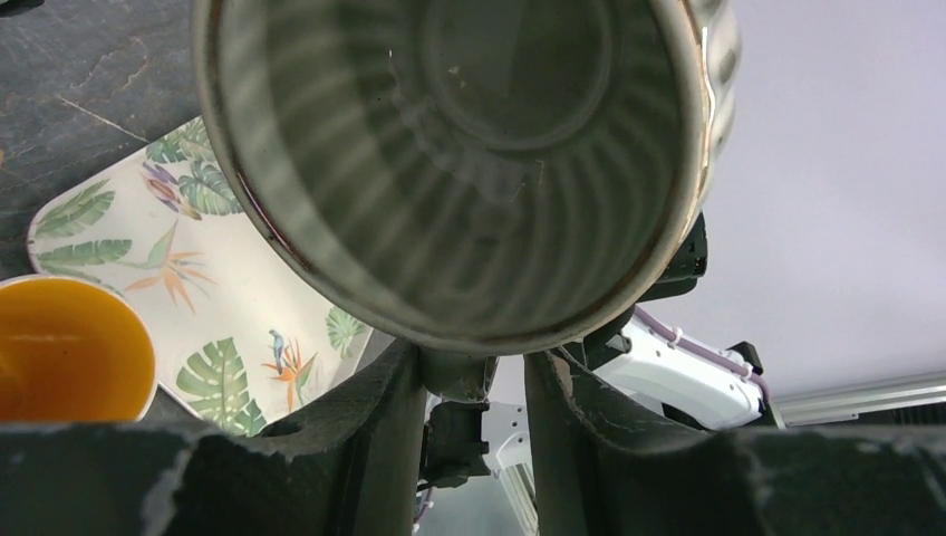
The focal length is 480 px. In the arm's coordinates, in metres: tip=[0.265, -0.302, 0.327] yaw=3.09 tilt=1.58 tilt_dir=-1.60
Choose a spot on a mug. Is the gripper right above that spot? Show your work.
Mug: at (77, 348)
Where the gripper would land: left of the picture
Gap right in the picture ≈ -0.010 m (measured parallel to the ground, though from here the point appears right of the landing spot)
Gap up in the picture ≈ 0.054 m
Picture right, in the arm's axes = (cos(yaw), sin(yaw)) = (cos(3.09), sin(3.09)) = (-0.999, 0.052)
Picture up, in the arm's axes = (-sin(yaw), cos(yaw)) = (-0.052, -0.999)
Move = gap right × picture right + gap up × picture up = -0.010 × (-0.999, 0.052) + 0.054 × (-0.052, -0.999) = (0.007, -0.054) m
New position = tip + move = (0.265, -0.302) + (0.007, -0.054) = (0.272, -0.356) m
Length of the move = √(0.007² + (-0.054)²) = 0.054 m
Lined up (within 0.02 m)? 0.054 ≥ 0.02, so no
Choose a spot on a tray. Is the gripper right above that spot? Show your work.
Tray: at (148, 231)
Where the gripper would land: left of the picture
Gap right in the picture ≈ 0.013 m
Gap up in the picture ≈ 0.196 m
Picture right, in the arm's axes = (cos(yaw), sin(yaw)) = (cos(3.09), sin(3.09)) = (-0.999, 0.052)
Picture up, in the arm's axes = (-sin(yaw), cos(yaw)) = (-0.052, -0.999)
Move = gap right × picture right + gap up × picture up = 0.013 × (-0.999, 0.052) + 0.196 × (-0.052, -0.999) = (-0.023, -0.195) m
New position = tip + move = (0.265, -0.302) + (-0.023, -0.195) = (0.242, -0.497) m
Length of the move = √((-0.023)² + (-0.195)²) = 0.196 m
Lined up (within 0.02 m)? 0.196 ≥ 0.02, so no
